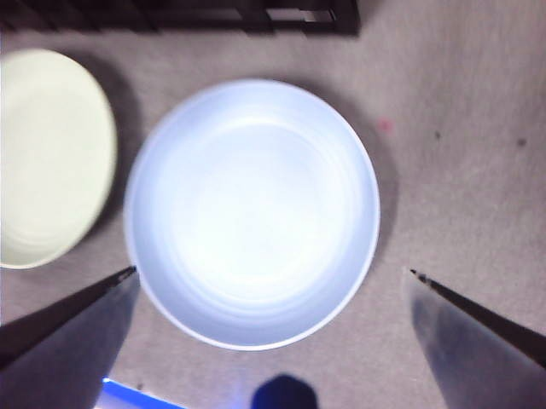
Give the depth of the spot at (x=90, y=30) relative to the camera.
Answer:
Around 363 mm.
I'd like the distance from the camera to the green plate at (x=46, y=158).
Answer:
Around 370 mm.
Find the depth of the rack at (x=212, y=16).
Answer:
Around 311 mm.
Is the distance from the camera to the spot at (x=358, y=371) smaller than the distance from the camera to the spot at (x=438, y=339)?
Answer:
No.
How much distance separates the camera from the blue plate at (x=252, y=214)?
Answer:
Around 309 mm.
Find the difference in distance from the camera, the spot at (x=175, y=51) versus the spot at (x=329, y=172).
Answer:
Around 46 mm.
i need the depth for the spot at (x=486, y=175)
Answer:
Around 262 mm.
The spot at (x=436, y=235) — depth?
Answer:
Around 269 mm.
